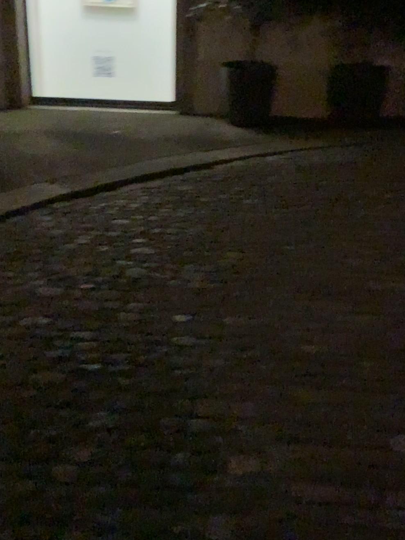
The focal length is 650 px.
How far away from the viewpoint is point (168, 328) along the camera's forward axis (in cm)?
272

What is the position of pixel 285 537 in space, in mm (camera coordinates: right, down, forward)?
(213, 686, 1701)

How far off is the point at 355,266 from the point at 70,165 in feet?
8.43

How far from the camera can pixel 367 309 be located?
2.82 metres

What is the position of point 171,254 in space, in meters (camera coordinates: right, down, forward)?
(-0.16, -0.08, 3.41)

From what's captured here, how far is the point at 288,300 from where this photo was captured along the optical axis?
2912 millimetres

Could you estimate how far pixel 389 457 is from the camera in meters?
1.96

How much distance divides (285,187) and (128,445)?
9.24 ft

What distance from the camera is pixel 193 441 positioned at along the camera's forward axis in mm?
2058

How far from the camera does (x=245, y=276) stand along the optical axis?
3.16 metres

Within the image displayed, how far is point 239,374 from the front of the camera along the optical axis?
239 centimetres

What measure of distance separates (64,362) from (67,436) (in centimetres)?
44

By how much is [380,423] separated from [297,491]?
421 mm

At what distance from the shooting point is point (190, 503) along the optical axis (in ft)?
5.98

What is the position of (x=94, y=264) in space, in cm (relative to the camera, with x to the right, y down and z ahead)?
(-54, -3, 331)

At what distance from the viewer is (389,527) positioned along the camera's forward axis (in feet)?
5.60
